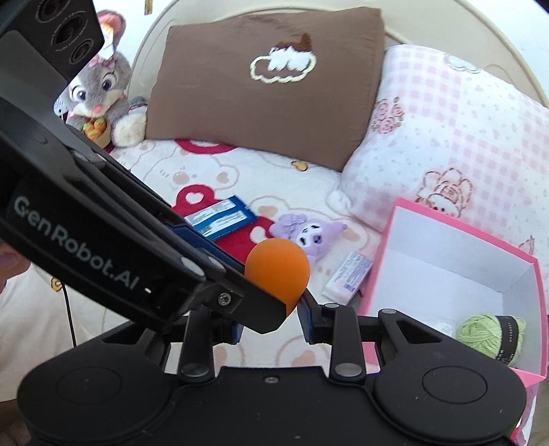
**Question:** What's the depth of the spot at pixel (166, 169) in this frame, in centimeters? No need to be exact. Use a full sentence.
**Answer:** In this image, the depth of the spot at pixel (166, 169) is roughly 53 cm.

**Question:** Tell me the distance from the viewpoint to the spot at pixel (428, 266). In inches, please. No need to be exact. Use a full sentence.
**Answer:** From the viewpoint of this photo, the spot at pixel (428, 266) is 14 in away.

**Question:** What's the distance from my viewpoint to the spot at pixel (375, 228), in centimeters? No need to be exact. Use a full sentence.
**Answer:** The range from the camera to the spot at pixel (375, 228) is 40 cm.

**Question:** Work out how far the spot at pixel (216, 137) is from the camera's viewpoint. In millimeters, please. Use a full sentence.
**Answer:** Seen from the camera, the spot at pixel (216, 137) lies at a depth of 562 mm.

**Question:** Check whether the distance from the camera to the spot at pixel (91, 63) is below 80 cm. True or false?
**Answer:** True.

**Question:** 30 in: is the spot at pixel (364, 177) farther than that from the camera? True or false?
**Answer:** False.

